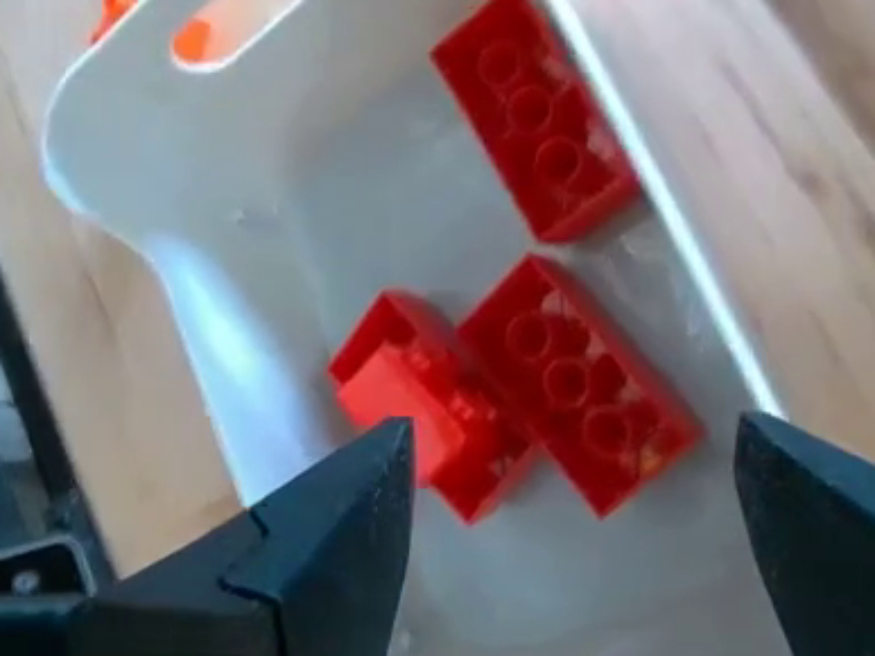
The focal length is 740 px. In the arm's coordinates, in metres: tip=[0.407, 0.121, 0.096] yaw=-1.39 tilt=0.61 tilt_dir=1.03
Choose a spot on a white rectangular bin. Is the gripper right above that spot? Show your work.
White rectangular bin: pixel (209, 182)
Going straight down, the gripper lands at: (722, 398)
Offset right in the picture ≈ -0.150 m
Offset up in the picture ≈ 0.065 m
Picture right, in the arm's axes = (cos(yaw), sin(yaw)) = (cos(-1.39), sin(-1.39)) = (0.180, -0.984)
Picture up, in the arm's axes = (-sin(yaw), cos(yaw)) = (0.984, 0.180)
Move = offset right * picture right + offset up * picture up = -0.150 * (0.180, -0.984) + 0.065 * (0.984, 0.180) = (0.037, 0.159) m
Goal = tip + move = (0.407, 0.121) + (0.037, 0.159) = (0.444, 0.280) m
Length of the move = sqrt(0.037^2 + 0.159^2) = 0.163 m
Lined up (within 0.02 m)? 0.163 >= 0.02, so no
